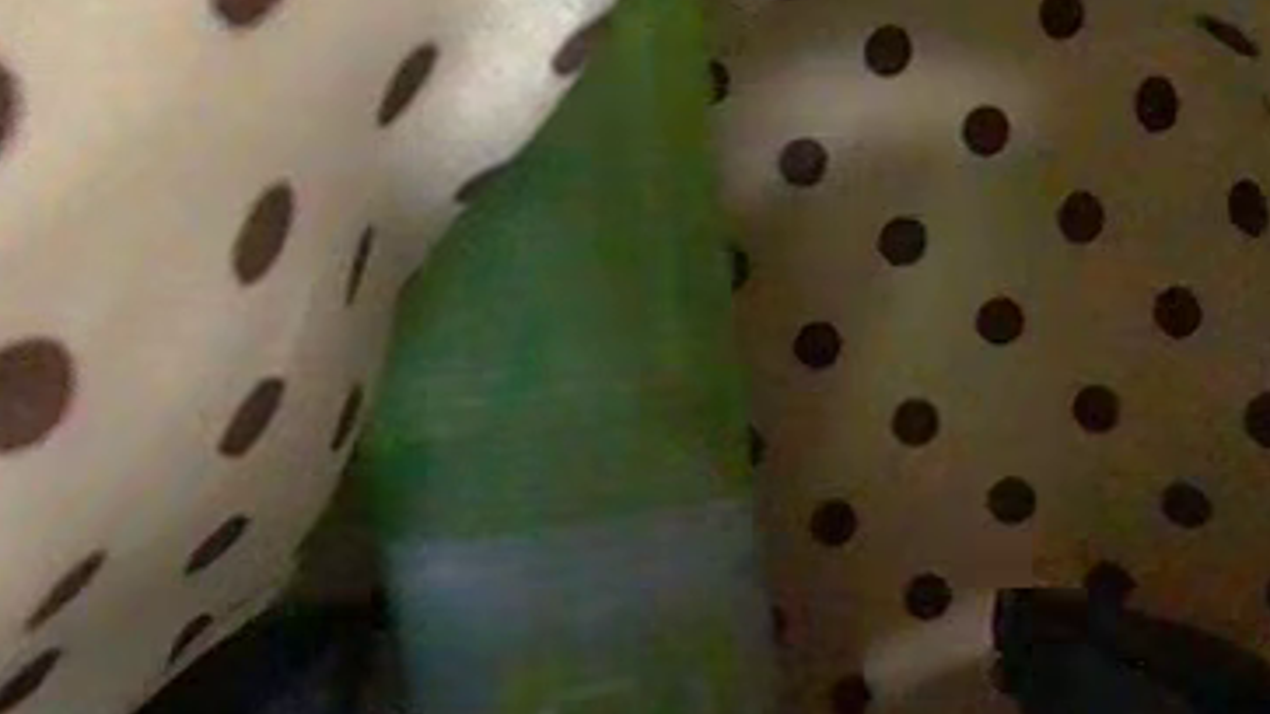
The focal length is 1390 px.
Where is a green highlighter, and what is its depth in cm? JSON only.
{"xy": [558, 442], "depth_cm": 8.9}
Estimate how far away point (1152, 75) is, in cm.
10.1
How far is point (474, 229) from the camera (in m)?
0.09
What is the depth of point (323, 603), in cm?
9.7
